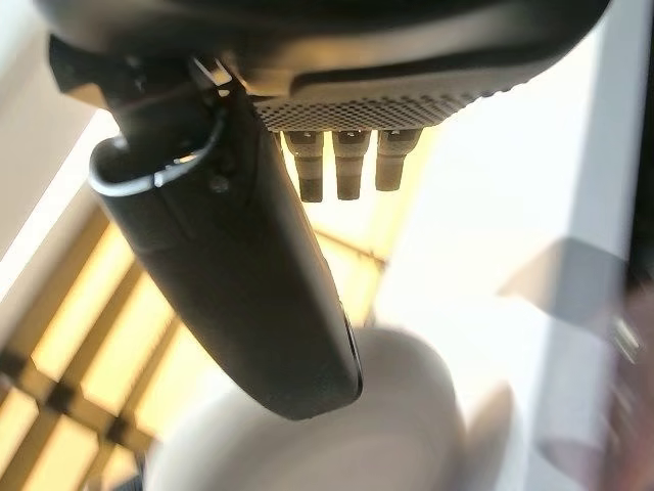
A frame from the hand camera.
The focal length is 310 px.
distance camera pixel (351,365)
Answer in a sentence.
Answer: From the viewpoint of this photo, pixel (351,365) is 9.4 cm away.
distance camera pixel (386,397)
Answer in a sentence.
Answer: From the viewpoint of this photo, pixel (386,397) is 15.7 cm away.
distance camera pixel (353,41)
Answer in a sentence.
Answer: From the viewpoint of this photo, pixel (353,41) is 4.6 cm away.
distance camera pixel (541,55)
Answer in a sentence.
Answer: From the viewpoint of this photo, pixel (541,55) is 5.0 cm away.
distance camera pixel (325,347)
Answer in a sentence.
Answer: From the viewpoint of this photo, pixel (325,347) is 8.2 cm away.
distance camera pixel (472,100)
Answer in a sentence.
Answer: From the viewpoint of this photo, pixel (472,100) is 6.6 cm away.
